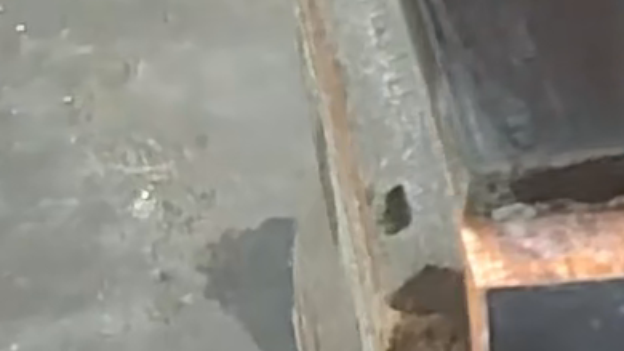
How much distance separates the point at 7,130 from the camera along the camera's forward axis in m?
0.244

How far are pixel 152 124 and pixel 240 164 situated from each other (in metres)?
0.024

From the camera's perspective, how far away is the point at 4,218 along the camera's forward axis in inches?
8.94

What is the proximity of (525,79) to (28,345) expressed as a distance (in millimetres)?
146

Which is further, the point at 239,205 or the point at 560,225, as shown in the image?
the point at 239,205

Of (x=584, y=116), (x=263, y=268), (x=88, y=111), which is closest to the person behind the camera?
(x=584, y=116)

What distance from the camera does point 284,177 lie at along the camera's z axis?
0.234 metres

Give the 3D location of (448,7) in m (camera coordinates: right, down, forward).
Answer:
(0.011, -0.014, 0.091)

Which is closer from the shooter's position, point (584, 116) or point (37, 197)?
point (584, 116)

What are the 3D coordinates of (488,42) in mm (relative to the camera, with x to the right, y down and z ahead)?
(14, -11, 88)

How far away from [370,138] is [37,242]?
5.43 inches

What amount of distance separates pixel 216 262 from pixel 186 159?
0.029 m

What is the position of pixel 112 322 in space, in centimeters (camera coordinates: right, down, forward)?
(-3.9, 2.9, 20.8)

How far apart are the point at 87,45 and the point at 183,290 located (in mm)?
79

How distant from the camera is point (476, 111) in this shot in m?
0.083

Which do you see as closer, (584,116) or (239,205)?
(584,116)

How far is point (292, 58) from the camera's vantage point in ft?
0.855

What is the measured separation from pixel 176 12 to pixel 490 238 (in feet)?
0.657

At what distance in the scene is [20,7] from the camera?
0.896ft

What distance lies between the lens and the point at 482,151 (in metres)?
0.080

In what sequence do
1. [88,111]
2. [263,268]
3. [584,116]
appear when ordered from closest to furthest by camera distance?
[584,116], [263,268], [88,111]

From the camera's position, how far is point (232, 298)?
0.212 metres

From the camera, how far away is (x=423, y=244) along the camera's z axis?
91 millimetres
